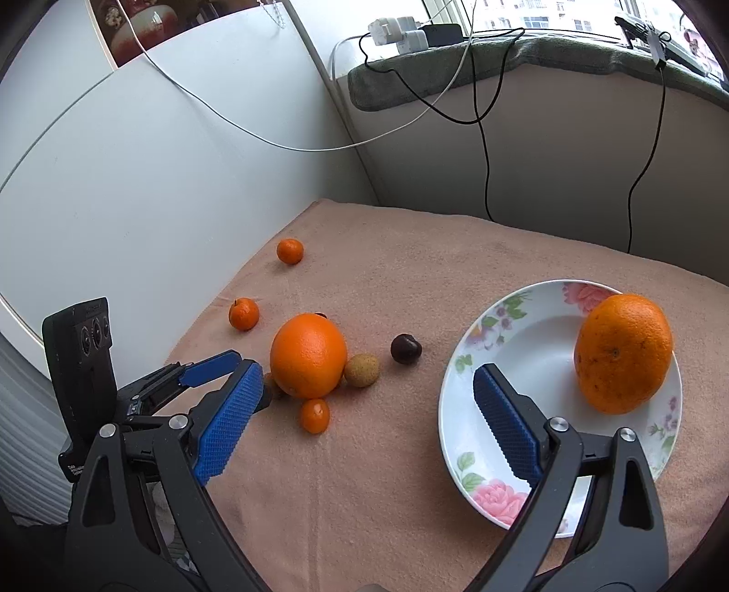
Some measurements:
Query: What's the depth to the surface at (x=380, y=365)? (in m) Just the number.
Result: 0.231
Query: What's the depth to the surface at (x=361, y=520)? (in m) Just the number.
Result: 0.145
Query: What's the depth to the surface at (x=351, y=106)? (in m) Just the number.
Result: 0.436
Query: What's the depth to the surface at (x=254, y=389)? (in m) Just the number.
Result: 0.098
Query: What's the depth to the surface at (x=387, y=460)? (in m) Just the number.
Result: 0.173
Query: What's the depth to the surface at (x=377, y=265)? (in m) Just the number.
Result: 0.311
